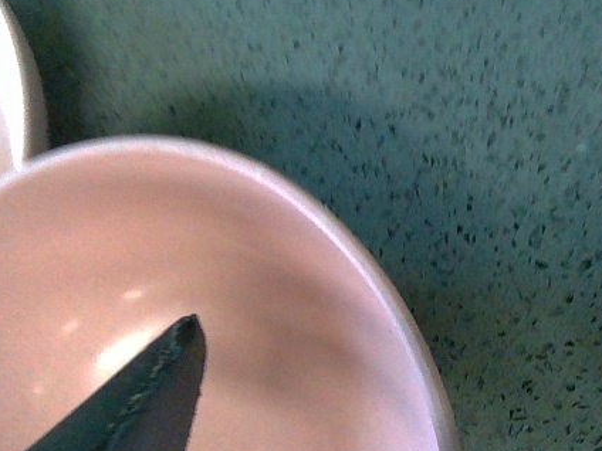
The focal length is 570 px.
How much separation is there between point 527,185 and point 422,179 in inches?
1.08

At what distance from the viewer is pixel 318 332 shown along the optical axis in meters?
0.144

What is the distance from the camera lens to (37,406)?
0.512ft

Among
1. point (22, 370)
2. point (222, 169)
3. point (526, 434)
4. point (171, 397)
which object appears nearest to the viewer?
point (171, 397)

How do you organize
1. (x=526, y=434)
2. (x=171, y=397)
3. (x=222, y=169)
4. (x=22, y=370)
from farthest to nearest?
(x=22, y=370)
(x=526, y=434)
(x=222, y=169)
(x=171, y=397)

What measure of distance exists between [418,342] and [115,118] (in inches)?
5.41

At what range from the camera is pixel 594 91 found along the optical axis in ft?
0.455

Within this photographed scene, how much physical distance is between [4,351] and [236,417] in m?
0.061

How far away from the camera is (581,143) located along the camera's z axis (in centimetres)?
13.8

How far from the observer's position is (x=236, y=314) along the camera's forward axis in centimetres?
15.5

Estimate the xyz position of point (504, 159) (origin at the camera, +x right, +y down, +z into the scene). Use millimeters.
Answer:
(54, -17, 144)

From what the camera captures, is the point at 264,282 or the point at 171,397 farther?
the point at 264,282

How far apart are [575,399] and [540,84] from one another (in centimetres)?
8.0

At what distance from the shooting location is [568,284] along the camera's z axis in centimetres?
13.4

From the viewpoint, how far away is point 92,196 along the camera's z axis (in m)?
0.130

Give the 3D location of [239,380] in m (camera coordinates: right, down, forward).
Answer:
(-0.016, 0.042, 0.157)

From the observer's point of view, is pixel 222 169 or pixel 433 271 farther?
pixel 433 271

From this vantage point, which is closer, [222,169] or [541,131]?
[222,169]

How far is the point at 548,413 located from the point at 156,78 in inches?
5.95

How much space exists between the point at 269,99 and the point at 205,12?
0.040m

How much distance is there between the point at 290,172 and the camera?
0.165 m

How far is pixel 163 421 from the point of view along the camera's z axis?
0.087 metres

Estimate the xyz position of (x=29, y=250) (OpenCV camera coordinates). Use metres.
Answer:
(-0.065, 0.006, 0.141)
